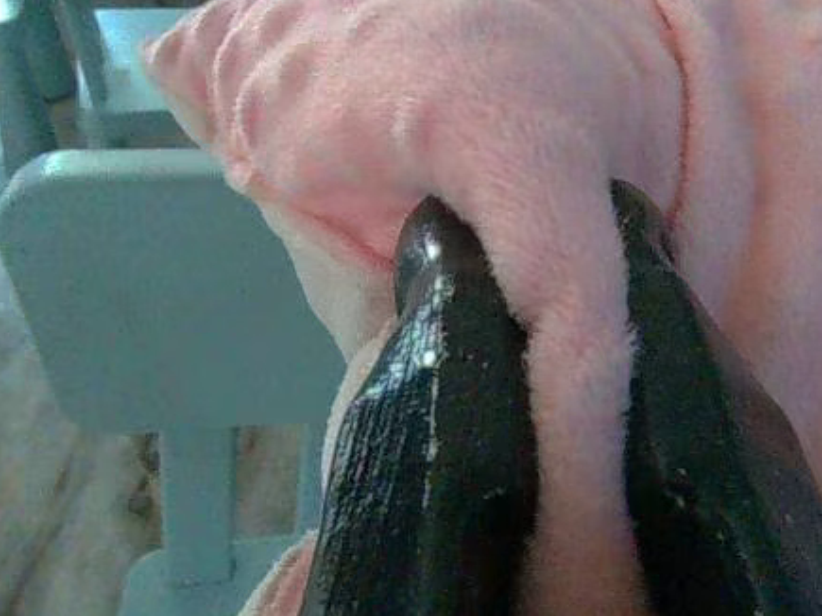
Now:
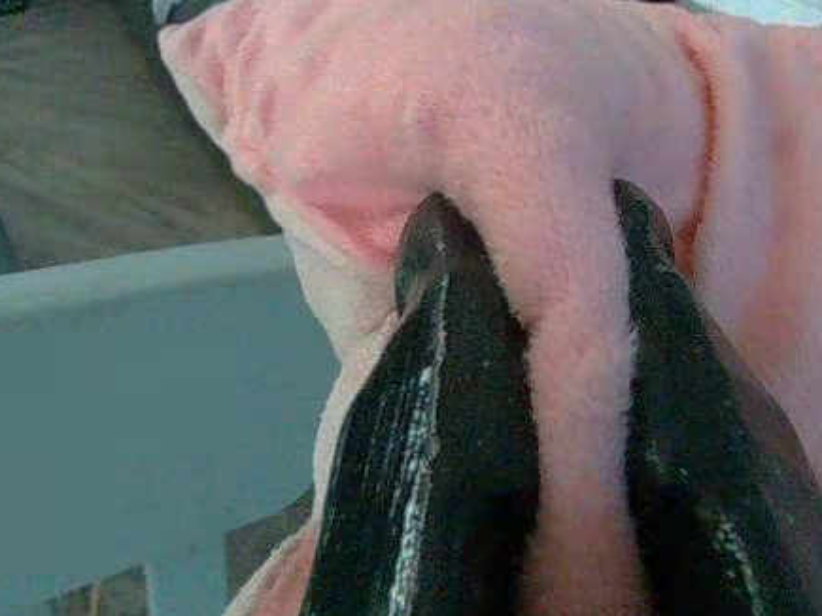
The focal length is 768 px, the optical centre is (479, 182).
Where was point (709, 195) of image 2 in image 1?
moved
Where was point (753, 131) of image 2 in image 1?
moved
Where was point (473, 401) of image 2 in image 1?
on the gripper
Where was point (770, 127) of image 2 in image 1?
moved
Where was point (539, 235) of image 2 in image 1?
moved
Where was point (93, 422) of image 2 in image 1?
hidden
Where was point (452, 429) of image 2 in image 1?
on the gripper
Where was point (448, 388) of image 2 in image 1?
on the gripper
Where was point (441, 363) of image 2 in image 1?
on the gripper
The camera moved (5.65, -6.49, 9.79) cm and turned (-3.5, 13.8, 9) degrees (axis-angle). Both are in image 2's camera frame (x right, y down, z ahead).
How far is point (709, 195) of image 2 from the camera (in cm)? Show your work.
Same point in image 1: it moved, so can't triangulate
Depth by eye ≈ 10.8 cm
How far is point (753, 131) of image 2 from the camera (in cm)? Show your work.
Same point in image 1: it moved, so can't triangulate
Depth by eye ≈ 11.5 cm
